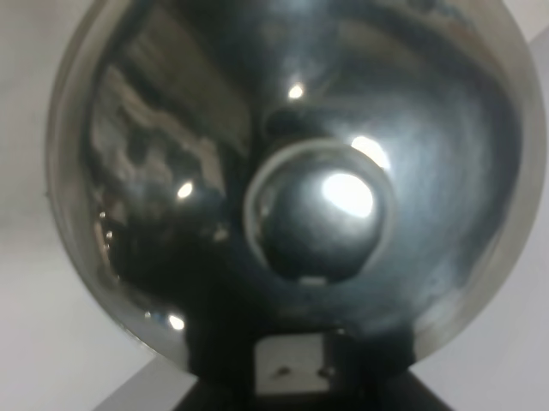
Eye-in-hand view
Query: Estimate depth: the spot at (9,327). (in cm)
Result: 27.5 cm, roughly.
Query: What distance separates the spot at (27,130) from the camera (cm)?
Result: I'd say 19.6 cm.
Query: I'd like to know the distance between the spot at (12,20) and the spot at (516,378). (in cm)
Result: Approximately 41.6 cm.
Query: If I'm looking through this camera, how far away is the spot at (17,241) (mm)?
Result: Depth: 234 mm.
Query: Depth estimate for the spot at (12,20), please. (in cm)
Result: Estimated at 16.4 cm.
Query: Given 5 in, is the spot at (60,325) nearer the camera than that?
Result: no
